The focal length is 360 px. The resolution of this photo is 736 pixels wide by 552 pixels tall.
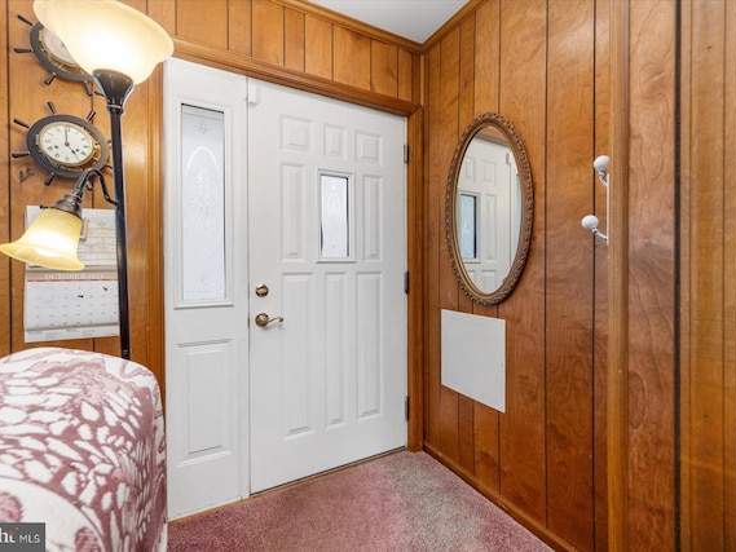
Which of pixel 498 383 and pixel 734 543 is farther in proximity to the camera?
pixel 498 383

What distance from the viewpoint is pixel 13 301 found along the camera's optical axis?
1.33 m

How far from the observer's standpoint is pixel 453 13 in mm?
1862

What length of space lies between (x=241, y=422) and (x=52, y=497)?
4.89 ft

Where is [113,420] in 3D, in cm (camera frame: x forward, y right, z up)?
(50, -35, -20)

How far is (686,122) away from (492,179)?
1.33 meters

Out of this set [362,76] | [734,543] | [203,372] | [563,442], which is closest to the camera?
[734,543]

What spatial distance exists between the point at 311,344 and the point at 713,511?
1648 mm

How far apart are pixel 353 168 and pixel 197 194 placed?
806 mm

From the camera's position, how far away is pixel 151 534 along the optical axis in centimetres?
57

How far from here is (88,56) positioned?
3.16 ft

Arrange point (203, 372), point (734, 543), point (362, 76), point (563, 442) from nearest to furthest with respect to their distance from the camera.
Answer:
1. point (734, 543)
2. point (563, 442)
3. point (203, 372)
4. point (362, 76)

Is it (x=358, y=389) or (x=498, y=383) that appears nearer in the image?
(x=498, y=383)

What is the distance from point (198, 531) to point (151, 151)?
161 centimetres

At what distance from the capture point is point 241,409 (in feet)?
5.68

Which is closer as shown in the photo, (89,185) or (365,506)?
(89,185)

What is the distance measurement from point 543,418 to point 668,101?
135cm

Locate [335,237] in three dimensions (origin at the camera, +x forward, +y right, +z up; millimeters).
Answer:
(1966, -175, 210)

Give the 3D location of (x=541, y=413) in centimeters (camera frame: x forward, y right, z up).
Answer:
(149, 71, -57)

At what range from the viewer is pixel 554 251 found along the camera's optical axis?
4.69 feet

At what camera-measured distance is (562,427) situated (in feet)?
4.62

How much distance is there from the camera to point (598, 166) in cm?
110

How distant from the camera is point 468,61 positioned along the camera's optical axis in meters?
1.82
